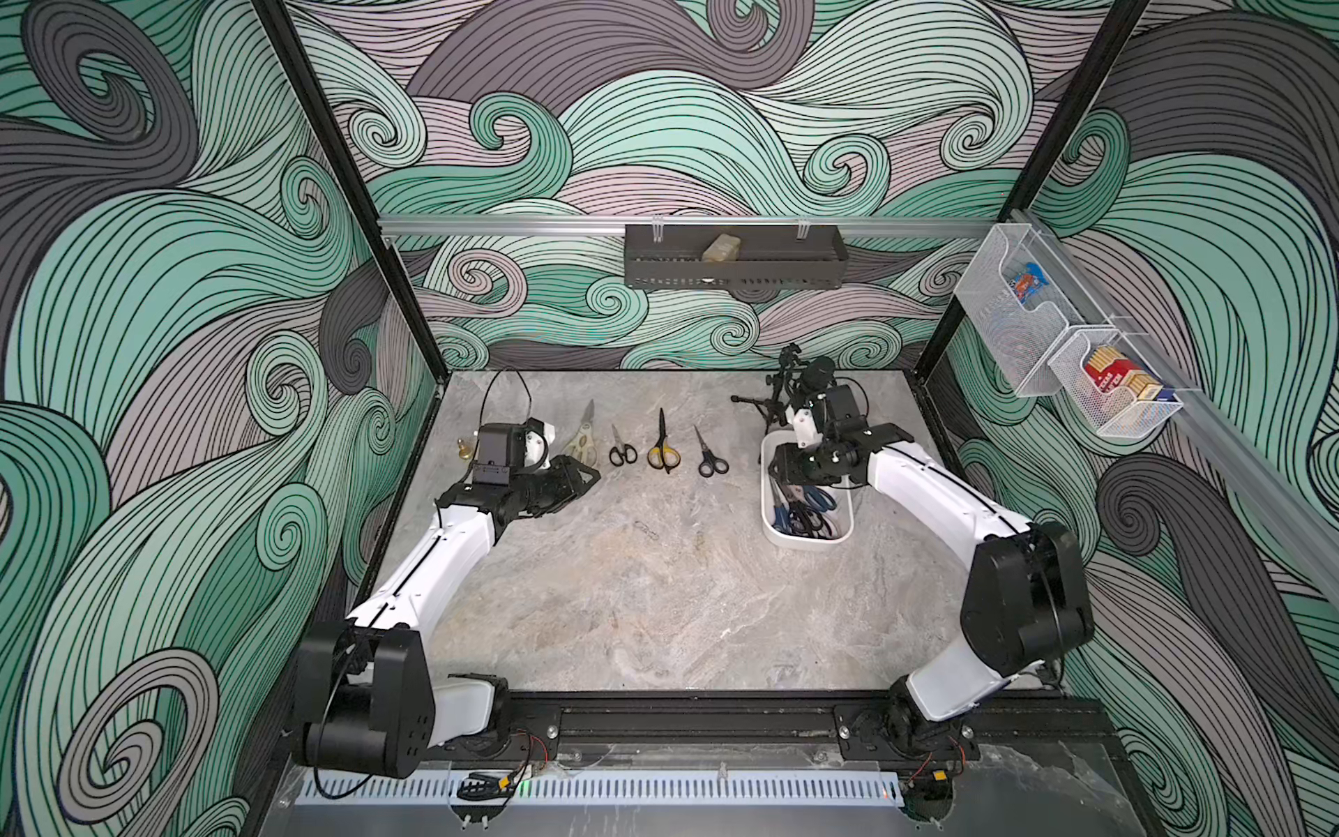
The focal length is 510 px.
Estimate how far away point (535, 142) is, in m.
0.88
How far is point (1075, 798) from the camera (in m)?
0.70
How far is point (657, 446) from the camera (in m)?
1.08
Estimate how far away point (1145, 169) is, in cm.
70.8
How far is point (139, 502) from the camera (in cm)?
54.8
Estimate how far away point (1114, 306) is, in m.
0.74
